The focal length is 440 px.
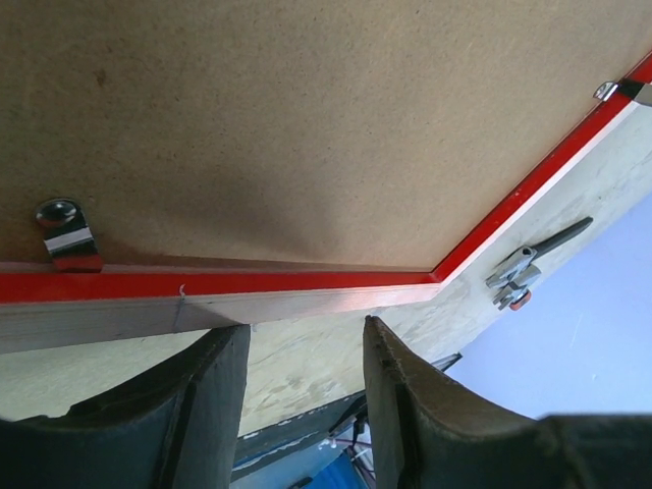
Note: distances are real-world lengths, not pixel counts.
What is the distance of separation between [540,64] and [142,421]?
0.471 feet

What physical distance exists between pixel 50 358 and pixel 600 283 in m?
0.824

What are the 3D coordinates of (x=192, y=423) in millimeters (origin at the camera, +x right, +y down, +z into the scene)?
(-24, 32, 78)

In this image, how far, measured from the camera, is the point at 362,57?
0.297 feet

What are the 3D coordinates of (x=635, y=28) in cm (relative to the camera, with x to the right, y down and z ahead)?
(11.1, -7.8, 15.5)

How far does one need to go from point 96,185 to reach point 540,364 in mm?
847

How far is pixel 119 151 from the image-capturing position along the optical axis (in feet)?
0.249

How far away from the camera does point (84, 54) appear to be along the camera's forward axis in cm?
6.1

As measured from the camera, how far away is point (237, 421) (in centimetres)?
12.2

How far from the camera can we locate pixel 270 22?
0.073m

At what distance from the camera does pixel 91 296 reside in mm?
87

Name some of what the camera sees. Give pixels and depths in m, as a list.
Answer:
- metal retaining clip (64,229): 0.081 m

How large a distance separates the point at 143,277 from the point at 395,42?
0.076 meters

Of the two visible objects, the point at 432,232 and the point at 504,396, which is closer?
the point at 432,232

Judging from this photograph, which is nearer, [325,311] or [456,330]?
[325,311]

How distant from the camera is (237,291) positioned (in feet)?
0.386

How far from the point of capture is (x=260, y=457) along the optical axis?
1.407 feet

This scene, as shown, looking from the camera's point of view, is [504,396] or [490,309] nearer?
[490,309]
